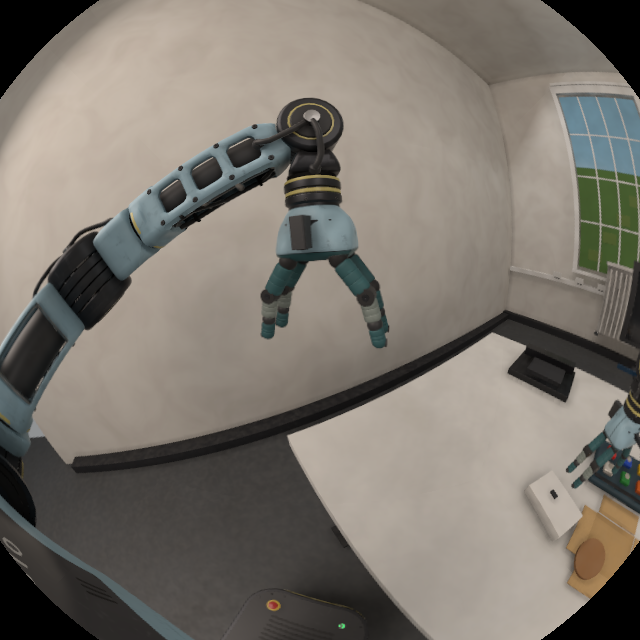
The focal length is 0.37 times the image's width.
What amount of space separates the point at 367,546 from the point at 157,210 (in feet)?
1.93

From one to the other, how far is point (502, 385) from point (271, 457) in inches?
52.79

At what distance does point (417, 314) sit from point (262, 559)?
2.07 meters

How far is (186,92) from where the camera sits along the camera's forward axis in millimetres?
713

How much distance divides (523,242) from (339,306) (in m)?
3.24

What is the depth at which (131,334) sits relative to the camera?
101.6 centimetres

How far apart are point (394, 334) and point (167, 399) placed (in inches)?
69.40

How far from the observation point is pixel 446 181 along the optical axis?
169.5 cm

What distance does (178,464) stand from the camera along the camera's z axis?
1.18m

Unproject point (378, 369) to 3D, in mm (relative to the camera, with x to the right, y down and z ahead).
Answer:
(497, 420, 1917)

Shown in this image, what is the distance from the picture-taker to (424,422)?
22.42 inches

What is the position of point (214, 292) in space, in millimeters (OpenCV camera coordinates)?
(-575, -150, 1184)

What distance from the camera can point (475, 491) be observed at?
1.089 ft

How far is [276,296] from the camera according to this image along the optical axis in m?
0.26

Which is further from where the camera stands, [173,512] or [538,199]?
[538,199]

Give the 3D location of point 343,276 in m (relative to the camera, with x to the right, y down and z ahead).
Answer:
(0.022, -0.041, 0.216)

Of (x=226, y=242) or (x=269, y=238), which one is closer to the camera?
(x=226, y=242)

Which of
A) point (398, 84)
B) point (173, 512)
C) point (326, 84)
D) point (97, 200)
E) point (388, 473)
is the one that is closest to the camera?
point (388, 473)

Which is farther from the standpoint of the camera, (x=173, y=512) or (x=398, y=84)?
(x=398, y=84)

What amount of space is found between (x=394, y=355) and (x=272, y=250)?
53.09 inches

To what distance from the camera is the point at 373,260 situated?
157.7 centimetres

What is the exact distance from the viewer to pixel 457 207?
1.84 meters

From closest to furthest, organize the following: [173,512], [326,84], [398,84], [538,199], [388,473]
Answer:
[388,473], [173,512], [326,84], [398,84], [538,199]
